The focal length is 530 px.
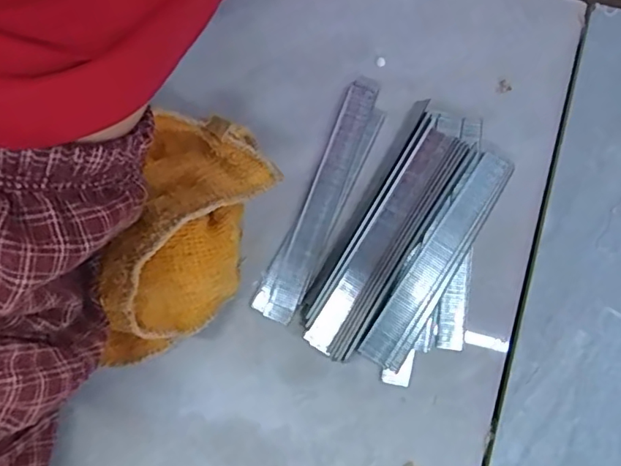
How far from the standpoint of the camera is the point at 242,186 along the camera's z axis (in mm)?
255

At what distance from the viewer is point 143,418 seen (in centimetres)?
26.7

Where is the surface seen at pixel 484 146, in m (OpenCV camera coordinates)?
(0.088, -0.044, 0.259)

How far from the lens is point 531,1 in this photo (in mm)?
274

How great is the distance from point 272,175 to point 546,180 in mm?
135

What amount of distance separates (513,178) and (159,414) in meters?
0.206

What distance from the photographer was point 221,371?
0.866ft

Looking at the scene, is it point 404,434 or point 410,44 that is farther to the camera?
point 410,44

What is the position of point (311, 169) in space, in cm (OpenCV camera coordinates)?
(0.2, -3.2, 27.0)

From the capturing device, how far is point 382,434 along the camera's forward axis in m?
0.246

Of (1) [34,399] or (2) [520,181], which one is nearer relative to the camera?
(1) [34,399]

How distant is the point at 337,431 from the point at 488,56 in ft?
0.666

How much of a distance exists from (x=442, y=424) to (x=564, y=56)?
0.644ft

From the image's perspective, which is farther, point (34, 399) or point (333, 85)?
point (333, 85)

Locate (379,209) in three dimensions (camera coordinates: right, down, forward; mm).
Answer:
(33, -11, 251)

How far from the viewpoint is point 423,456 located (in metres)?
0.243

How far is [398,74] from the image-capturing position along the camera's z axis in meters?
0.274

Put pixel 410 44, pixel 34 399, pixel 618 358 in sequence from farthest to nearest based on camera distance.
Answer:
pixel 410 44 → pixel 618 358 → pixel 34 399

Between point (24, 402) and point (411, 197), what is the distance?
0.552ft

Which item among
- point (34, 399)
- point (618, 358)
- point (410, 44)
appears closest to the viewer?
point (34, 399)

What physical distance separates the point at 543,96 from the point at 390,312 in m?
0.136

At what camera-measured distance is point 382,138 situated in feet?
0.886

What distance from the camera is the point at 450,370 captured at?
9.82 inches
